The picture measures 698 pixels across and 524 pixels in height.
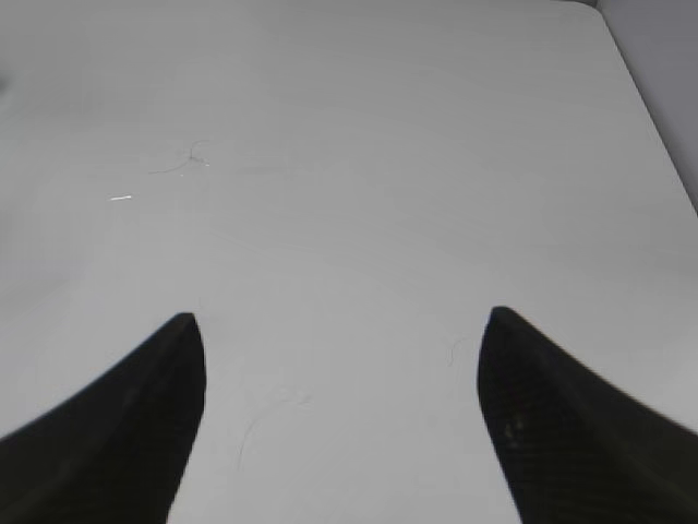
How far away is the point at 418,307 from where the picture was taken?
0.367 metres

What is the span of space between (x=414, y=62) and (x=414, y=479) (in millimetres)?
394

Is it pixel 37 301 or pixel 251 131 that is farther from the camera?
pixel 251 131

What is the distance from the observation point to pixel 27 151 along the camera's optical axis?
0.447m

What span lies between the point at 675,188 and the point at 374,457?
0.332 m

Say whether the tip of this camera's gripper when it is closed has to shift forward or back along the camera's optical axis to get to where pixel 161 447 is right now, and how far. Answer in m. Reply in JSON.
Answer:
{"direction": "back", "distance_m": 0.026}

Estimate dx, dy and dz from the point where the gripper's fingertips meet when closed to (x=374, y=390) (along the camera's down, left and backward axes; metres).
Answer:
(0.066, -0.016, -0.209)

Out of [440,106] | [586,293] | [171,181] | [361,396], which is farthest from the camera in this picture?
[440,106]

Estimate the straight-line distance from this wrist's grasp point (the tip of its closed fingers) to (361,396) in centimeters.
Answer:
21.8

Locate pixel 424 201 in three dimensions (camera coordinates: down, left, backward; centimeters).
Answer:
(-3.2, -5.9, -42.6)

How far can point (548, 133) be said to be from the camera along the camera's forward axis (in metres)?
0.479

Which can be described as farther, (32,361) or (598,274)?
(598,274)

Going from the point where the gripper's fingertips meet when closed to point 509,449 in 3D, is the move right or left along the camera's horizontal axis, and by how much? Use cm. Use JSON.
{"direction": "right", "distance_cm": 3.2}

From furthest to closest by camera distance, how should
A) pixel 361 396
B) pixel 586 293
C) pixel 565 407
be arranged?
1. pixel 586 293
2. pixel 361 396
3. pixel 565 407

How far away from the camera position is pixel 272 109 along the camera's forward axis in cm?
49.0

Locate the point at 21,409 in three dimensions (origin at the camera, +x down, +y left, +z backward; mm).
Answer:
(99, 194, -317)

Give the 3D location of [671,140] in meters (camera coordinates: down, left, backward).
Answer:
(-0.091, -0.288, -0.485)

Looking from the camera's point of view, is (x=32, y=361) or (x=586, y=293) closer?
(x=32, y=361)

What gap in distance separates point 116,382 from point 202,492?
0.239 meters

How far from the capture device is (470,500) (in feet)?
0.967

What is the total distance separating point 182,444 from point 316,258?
0.285 meters

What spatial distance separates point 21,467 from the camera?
0.066 m

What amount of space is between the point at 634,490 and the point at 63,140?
1.622 ft

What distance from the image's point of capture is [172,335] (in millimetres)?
103

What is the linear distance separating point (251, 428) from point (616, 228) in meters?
0.305

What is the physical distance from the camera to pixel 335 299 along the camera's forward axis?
369mm

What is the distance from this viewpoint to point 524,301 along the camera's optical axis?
0.373 m
